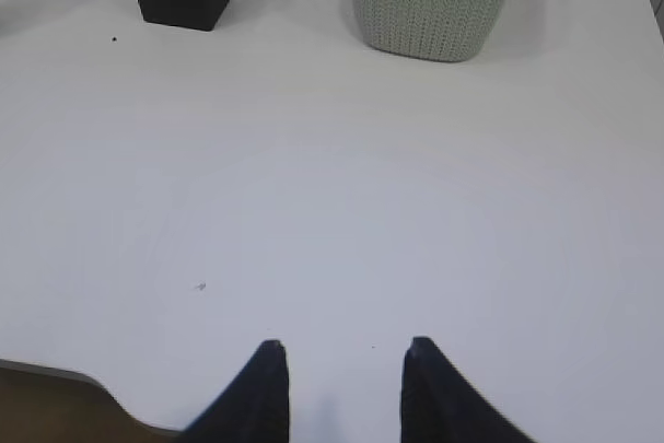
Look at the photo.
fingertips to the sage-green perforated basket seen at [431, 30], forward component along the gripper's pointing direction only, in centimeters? About 43.6 cm, forward only.
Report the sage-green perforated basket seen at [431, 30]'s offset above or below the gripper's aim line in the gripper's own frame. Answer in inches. The gripper should go 1.8 in up.
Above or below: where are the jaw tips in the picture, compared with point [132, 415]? The jaw tips appear above point [132, 415] in the picture.
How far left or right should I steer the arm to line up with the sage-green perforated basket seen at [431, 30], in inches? Something like 3.6 in to the right.
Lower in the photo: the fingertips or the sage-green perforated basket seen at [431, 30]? In the photo, the fingertips appear lower than the sage-green perforated basket seen at [431, 30].
